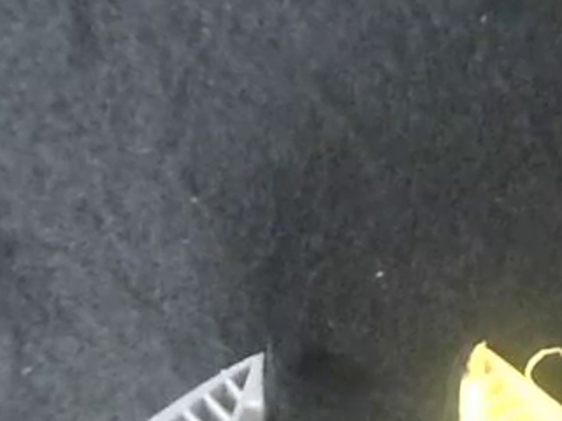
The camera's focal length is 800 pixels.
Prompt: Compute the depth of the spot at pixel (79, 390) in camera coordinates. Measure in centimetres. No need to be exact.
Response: 13 cm from the camera.

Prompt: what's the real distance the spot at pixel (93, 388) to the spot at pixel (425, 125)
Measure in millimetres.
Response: Approximately 67 mm.

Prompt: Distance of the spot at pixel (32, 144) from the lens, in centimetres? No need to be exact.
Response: Maybe 13 cm.

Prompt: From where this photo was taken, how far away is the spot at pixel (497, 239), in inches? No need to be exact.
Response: The spot at pixel (497, 239) sits about 5 in away.

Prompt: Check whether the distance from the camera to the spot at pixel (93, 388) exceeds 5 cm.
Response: Yes.

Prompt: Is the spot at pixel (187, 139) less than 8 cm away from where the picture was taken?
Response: No.

